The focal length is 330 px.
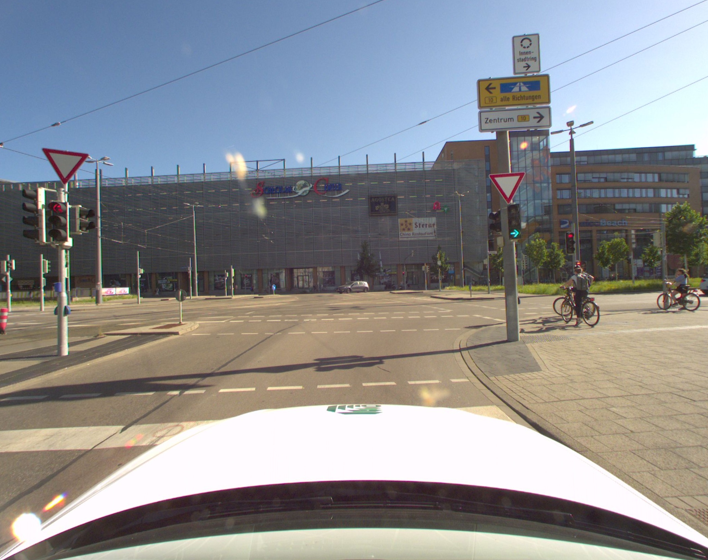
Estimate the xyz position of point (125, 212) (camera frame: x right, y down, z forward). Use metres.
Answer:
(-45.09, -13.13, 64.65)

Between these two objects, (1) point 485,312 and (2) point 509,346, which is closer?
(2) point 509,346

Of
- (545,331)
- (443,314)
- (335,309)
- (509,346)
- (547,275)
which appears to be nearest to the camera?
(509,346)

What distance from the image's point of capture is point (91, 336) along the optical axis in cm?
965

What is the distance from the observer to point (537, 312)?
14.3 meters

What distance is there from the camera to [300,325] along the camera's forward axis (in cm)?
1163

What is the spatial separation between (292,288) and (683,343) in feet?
203

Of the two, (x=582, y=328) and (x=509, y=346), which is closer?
(x=509, y=346)

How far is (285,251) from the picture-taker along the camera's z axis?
6331 cm

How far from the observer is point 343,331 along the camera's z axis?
32.8ft

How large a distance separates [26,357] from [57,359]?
82 centimetres

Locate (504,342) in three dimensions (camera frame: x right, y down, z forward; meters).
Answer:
(3.42, 1.42, 7.66)

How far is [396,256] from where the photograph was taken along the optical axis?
6228 centimetres

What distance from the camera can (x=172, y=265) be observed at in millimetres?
64527

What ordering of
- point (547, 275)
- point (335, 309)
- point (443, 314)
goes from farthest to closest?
1. point (547, 275)
2. point (335, 309)
3. point (443, 314)

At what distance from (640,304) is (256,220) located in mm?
58713

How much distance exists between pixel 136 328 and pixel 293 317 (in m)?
5.43

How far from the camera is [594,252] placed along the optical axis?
67.3 metres

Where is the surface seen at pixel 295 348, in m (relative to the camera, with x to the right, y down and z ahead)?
(-1.34, 1.53, 7.56)

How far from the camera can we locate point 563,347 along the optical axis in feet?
22.5

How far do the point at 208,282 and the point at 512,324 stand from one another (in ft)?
207

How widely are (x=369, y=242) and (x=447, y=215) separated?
15.3 m
